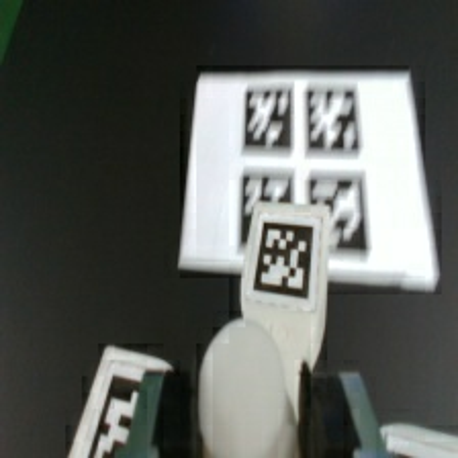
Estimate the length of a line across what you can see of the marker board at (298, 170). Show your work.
Real size ≈ 21.2 cm
Edge pixels: (188, 161), (423, 181)
Size in pixels = √((423 - 188)² + (181 - 161)²) = 236 px
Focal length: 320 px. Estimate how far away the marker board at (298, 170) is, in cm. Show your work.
Distance = focal length × real size / size in pixels = 320 × 21.2 / 236 = 28.7 cm
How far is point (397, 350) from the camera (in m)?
0.245
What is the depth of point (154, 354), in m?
0.265
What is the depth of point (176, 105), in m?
0.340
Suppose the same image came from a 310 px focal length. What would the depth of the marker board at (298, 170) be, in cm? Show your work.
Distance = focal length × real size / size in pixels = 310 × 21.2 / 236 = 27.8 cm
